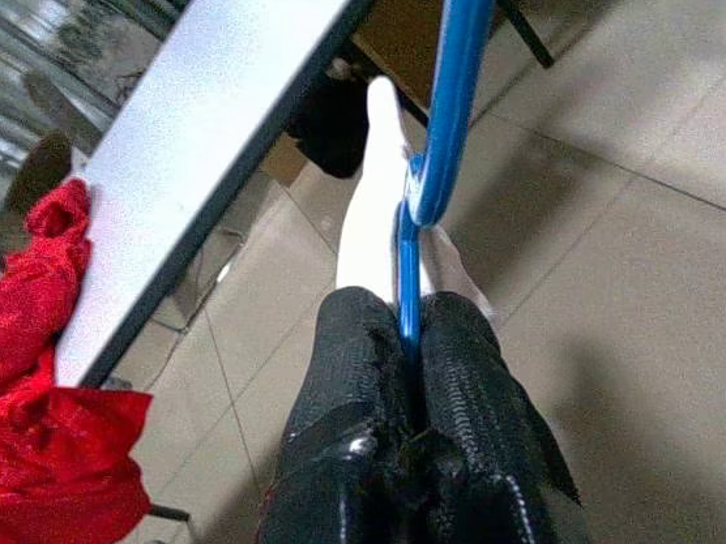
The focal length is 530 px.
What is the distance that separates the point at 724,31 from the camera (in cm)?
95.4

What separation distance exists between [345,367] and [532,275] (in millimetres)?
1021

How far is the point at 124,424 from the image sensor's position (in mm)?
510

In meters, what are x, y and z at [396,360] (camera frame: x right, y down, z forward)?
(0.004, 0.012, 0.070)

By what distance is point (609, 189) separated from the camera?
0.988 m

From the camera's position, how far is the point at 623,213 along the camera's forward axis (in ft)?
3.102

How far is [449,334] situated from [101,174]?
965mm

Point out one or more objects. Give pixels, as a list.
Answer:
- blue hanger (447, 103)

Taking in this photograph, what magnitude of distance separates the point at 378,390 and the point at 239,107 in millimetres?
467

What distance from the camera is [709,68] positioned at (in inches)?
37.10

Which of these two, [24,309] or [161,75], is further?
[161,75]

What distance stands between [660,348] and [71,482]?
2.664 ft

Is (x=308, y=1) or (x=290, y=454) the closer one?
(x=290, y=454)

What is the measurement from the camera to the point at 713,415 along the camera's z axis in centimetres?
72.5

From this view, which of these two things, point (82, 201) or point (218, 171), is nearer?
point (218, 171)

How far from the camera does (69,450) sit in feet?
1.593

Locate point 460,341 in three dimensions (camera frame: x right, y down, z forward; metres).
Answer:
(0.014, 0.010, 0.074)

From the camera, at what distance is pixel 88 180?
38.12 inches
